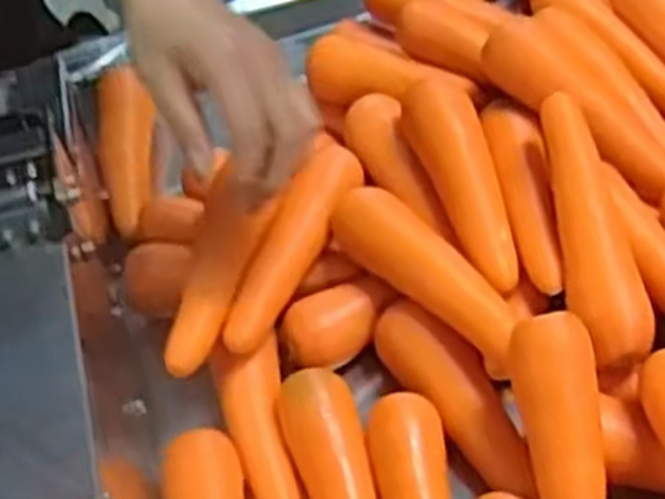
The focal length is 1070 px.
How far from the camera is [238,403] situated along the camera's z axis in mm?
656

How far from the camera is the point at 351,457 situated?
616 mm

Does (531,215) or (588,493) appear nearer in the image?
(588,493)

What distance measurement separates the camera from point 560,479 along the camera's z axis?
55.9cm

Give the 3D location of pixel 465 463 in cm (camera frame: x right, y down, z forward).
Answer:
(7.8, 12.5, 61.6)

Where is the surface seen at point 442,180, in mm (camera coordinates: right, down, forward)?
(71, -44, 691)

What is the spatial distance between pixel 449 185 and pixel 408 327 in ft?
0.322

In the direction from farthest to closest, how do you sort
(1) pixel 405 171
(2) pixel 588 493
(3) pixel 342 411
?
(1) pixel 405 171 → (3) pixel 342 411 → (2) pixel 588 493

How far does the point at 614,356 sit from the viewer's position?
0.594 meters

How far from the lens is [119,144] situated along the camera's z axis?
0.831 m

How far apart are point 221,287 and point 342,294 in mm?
77

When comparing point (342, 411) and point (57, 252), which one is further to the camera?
point (342, 411)

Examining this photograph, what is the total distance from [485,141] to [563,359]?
0.193 metres

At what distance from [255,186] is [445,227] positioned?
0.145m

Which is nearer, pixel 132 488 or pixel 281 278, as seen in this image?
pixel 132 488

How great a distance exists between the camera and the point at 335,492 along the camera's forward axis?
0.606 metres

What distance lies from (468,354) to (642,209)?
14.3 centimetres

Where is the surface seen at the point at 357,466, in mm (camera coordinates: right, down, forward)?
(14, 126, 613)

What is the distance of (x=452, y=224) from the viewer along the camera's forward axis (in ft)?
2.256

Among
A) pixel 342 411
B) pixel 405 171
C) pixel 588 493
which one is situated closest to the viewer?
pixel 588 493

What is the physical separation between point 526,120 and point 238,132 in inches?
8.44

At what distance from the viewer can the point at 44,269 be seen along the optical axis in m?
0.567

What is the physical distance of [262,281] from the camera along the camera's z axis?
0.672 meters
